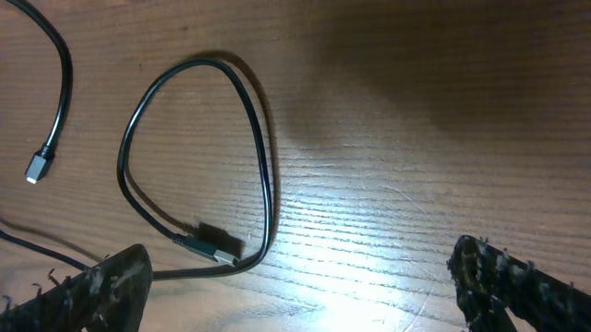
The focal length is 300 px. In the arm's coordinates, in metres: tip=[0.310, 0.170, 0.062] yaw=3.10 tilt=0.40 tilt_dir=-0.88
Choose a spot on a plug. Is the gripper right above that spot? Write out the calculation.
Plug: pixel (42, 160)
Spot straight below the gripper: (329, 212)
Error right in the image ≈ -0.201 m
Error up in the image ≈ 0.021 m
Image right, in the arm's axes = (cos(yaw), sin(yaw)) = (cos(3.10), sin(3.10)) = (-0.999, 0.042)
Image up, in the arm's axes = (-sin(yaw), cos(yaw)) = (-0.042, -0.999)
Move = error right · image right + error up · image up = -0.201 · (-0.999, 0.042) + 0.021 · (-0.042, -0.999) = (0.200, -0.029) m
Target = tip + move = (0.310, 0.170) + (0.200, -0.029) = (0.510, 0.141) m
Length of the move = √(0.200² + (-0.029)²) = 0.202 m
Lined up (within 0.02 m)? 0.202 ≥ 0.02, so no
